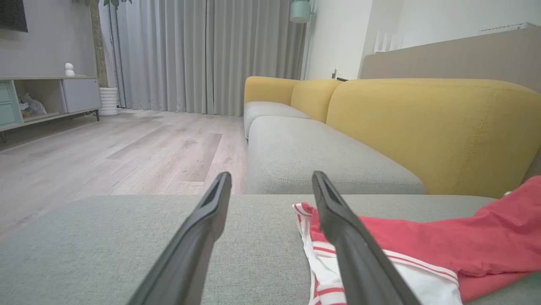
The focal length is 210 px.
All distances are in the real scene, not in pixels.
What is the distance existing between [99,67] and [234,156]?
227.0 centimetres

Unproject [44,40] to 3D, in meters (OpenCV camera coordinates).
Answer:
(-2.234, -1.113, 1.936)

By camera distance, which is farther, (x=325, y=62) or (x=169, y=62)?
(x=169, y=62)

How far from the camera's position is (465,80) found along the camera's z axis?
693 mm

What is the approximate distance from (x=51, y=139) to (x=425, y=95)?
8.416ft

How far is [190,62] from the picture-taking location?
3.267m

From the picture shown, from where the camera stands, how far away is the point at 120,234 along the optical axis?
0.876 feet

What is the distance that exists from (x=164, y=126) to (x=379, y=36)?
230.5 cm

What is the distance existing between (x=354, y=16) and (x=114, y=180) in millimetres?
2273

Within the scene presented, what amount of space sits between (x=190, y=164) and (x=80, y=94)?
1.627 metres

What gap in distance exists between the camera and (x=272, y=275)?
0.220 metres

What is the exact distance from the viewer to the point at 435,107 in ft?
2.387

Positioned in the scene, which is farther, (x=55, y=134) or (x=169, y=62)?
(x=169, y=62)

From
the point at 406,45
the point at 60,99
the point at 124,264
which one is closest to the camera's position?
the point at 124,264

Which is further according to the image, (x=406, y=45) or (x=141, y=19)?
(x=141, y=19)

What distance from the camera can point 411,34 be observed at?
1.573 meters

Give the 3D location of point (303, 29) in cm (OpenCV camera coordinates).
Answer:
(53.5, -198.0, 337.3)

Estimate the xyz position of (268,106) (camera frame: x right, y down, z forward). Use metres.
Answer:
(-0.018, -0.457, 2.106)

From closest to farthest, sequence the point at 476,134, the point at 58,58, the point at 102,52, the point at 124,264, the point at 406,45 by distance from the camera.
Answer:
the point at 124,264 → the point at 476,134 → the point at 406,45 → the point at 58,58 → the point at 102,52

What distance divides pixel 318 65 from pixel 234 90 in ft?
4.685

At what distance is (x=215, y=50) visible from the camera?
3.270 metres

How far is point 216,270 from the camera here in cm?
22.1

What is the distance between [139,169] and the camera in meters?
1.277
